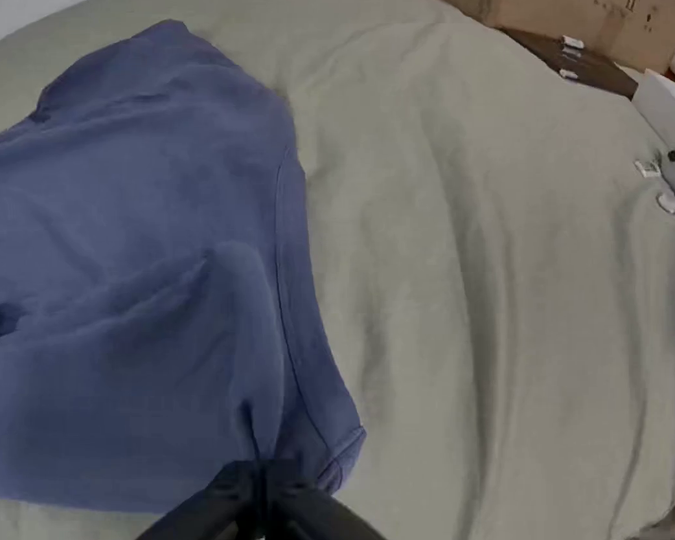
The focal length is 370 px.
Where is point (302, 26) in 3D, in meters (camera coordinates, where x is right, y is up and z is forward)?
(-0.027, 0.305, 0.400)

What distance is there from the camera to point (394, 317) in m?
0.190

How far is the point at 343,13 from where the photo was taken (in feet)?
1.431

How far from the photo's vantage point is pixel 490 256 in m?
0.218

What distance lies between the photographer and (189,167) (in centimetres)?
23.1

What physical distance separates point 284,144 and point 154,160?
9.4cm

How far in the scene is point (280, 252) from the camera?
0.201 meters

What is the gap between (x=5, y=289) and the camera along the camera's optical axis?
0.565 ft

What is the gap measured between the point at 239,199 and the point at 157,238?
5.5cm

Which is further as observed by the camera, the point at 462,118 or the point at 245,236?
the point at 462,118

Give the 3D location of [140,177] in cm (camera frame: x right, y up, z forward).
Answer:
(-13.3, 6.8, 22.6)

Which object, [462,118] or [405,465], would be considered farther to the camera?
[462,118]

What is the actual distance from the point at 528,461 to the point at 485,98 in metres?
0.316

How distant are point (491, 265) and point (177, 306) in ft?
0.592

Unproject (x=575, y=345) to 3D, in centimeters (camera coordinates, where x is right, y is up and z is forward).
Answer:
(14.4, -3.9, 19.1)

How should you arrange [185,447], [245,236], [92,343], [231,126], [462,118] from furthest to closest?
[462,118], [231,126], [245,236], [92,343], [185,447]

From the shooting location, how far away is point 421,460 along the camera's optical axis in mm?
151

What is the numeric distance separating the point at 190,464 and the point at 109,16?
2.478 ft

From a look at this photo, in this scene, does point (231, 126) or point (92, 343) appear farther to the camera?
point (231, 126)

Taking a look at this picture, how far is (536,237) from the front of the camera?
23.2 centimetres

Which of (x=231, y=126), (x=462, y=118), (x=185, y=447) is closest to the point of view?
(x=185, y=447)

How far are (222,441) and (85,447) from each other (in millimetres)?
69

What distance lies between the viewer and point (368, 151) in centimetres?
26.2
